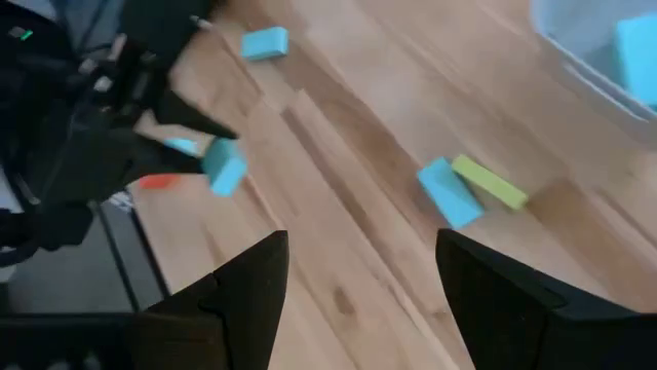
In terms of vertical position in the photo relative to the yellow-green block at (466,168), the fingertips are further down.
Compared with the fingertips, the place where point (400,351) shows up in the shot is lower.
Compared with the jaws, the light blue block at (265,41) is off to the left.
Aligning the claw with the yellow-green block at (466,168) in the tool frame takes 3.8 inches to the right and 1.0 inches down.
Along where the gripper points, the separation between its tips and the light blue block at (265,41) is 14.1 inches.
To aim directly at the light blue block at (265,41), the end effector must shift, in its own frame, up.
